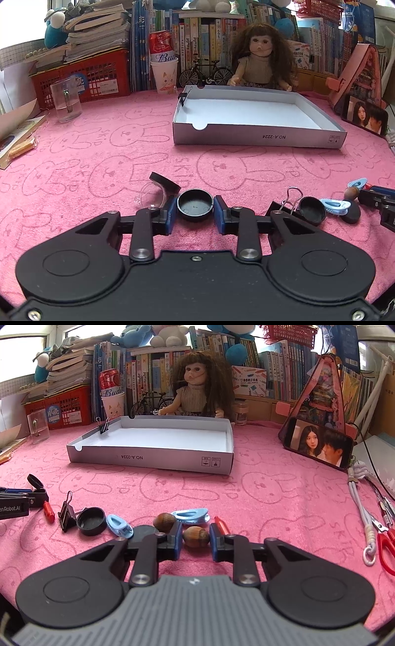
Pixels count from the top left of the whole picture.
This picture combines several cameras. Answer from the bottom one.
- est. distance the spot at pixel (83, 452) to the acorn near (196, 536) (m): 0.260
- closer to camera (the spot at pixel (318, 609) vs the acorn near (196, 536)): spot at pixel (318, 609)
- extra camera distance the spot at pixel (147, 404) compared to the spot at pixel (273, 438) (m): 0.129
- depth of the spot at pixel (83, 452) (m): 0.278
